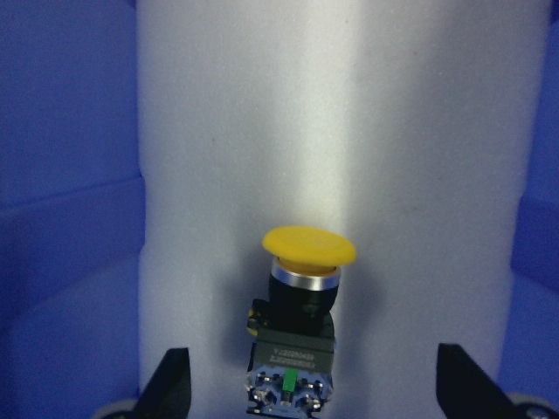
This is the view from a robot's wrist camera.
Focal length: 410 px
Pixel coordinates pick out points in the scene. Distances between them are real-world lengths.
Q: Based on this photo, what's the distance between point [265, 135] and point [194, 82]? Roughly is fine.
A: approx. 4 centimetres
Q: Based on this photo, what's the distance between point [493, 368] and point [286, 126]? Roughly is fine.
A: approx. 15 centimetres
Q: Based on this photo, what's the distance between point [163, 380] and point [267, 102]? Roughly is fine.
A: approx. 12 centimetres
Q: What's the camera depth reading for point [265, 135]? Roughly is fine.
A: approx. 18 centimetres
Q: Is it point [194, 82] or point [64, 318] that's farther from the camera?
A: point [194, 82]
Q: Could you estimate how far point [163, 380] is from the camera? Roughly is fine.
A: approx. 12 centimetres
